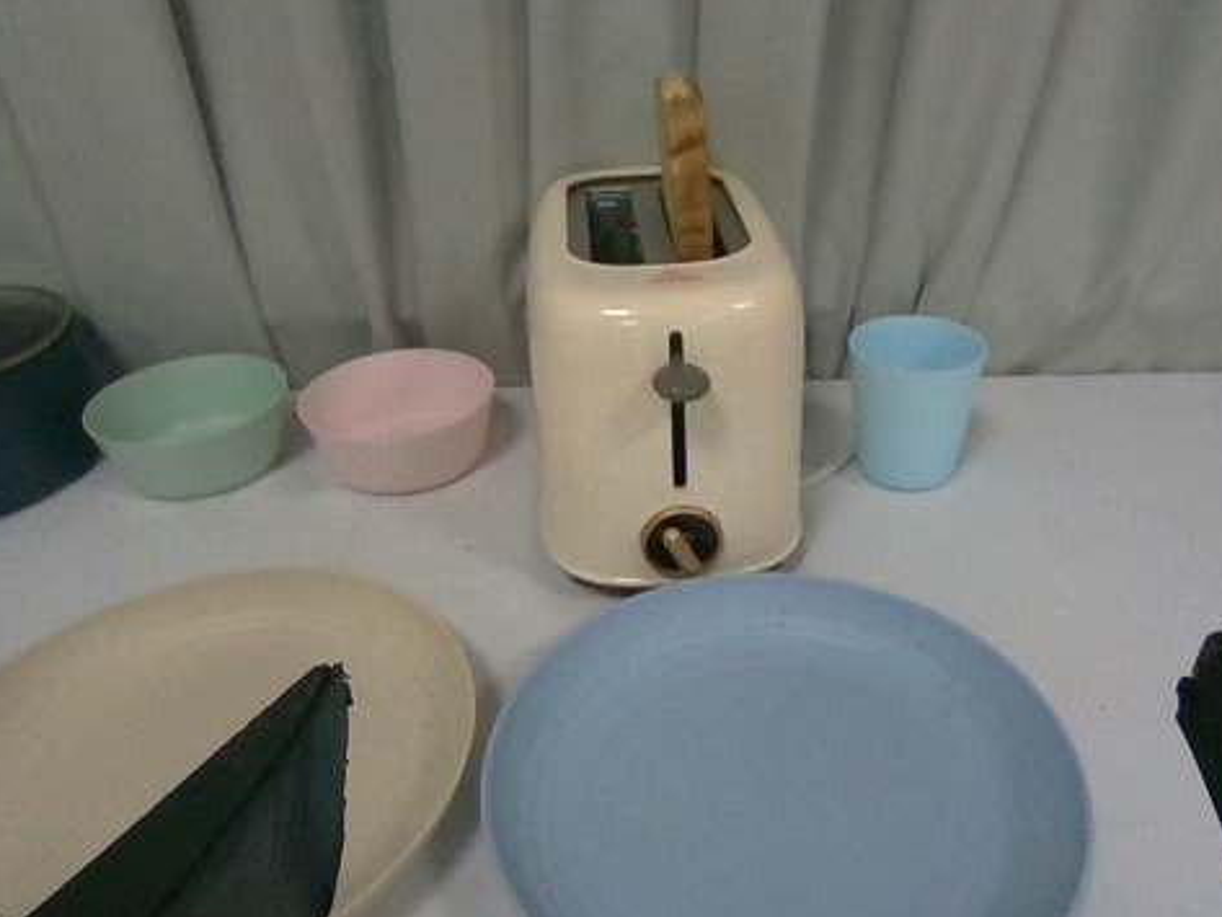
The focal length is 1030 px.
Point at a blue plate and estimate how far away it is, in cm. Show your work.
Pixel: (784, 799)
Endpoints: (486, 811), (1091, 811)
Size in the image = 1091 - 486 = 605 px
Actual size: about 21.9 cm
Depth = focal length * actual size / size in the image = 1030 * 21.9 / 605 = 37.3 cm
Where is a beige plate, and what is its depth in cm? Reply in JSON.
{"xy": [125, 752], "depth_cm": 43.4}
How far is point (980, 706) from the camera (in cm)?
43.2
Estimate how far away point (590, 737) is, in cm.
43.2
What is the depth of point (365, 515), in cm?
60.3
